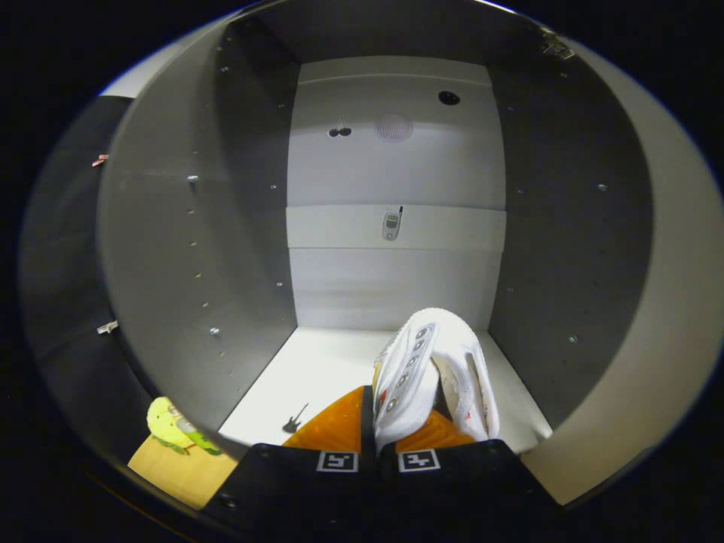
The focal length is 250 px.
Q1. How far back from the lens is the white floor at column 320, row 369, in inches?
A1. Around 11.9 in.

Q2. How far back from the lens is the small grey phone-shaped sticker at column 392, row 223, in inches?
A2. Around 14.2 in.

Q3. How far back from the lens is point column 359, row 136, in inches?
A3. Around 13.0 in.

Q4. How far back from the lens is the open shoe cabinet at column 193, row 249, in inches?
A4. Around 7.3 in.

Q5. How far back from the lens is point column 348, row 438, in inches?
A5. Around 3.1 in.

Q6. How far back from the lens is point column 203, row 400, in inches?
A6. Around 6.7 in.

